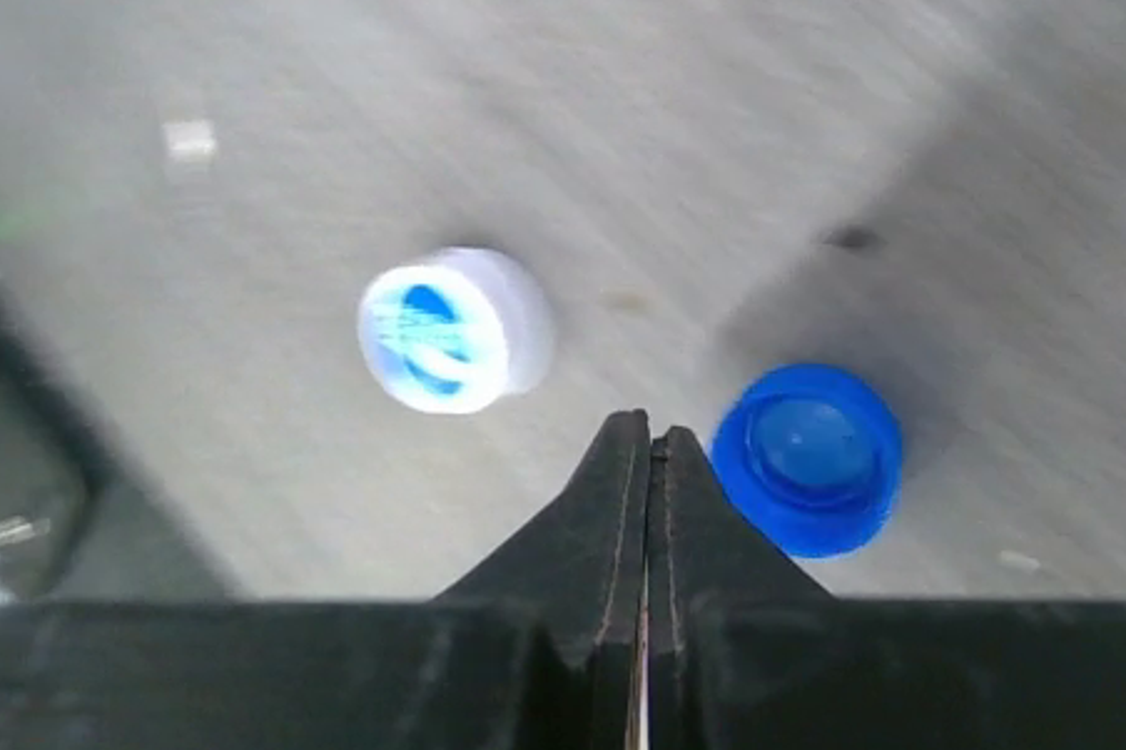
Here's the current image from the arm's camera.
Operator: Using top-left origin pixel coordinates, which of the blue cap near column 808, row 447 or the white cap near column 454, row 325 has the minimum vertical coordinate?
A. the blue cap
B. the white cap
Robot: B
Operator: Turn the image a quarter turn counterclockwise. Which of the white cap near column 454, row 325 or the blue cap near column 808, row 447 would then be further left?
A. the white cap
B. the blue cap
Robot: A
Operator: If I put my fingers on the left side of the white cap near column 454, row 325, from the camera's view, are they between the white cap near column 454, row 325 and the blue cap near column 808, row 447?
A. no
B. yes
Robot: A
Operator: Split the photo with one vertical cut so the blue cap near column 808, row 447 and the white cap near column 454, row 325 land in different parts: is the white cap near column 454, row 325 in the left or right part?
A. left
B. right
Robot: A
